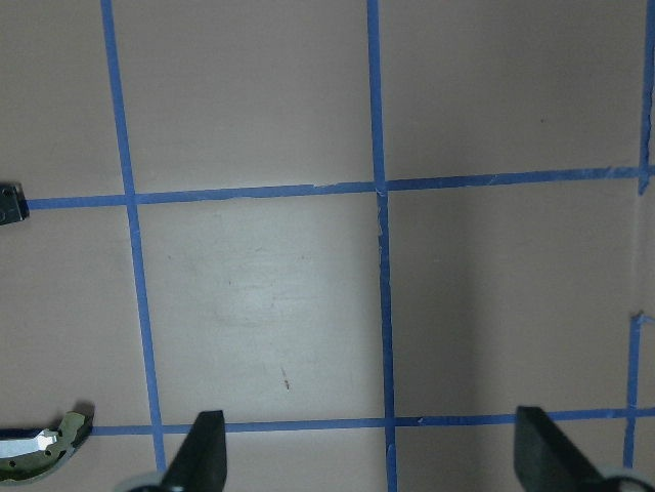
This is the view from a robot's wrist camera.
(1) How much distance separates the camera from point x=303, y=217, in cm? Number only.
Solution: 45.5
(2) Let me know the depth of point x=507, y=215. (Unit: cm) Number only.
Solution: 44.8
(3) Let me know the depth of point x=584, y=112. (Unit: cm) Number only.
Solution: 43.0
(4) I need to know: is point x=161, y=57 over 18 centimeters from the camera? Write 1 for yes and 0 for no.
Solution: 1
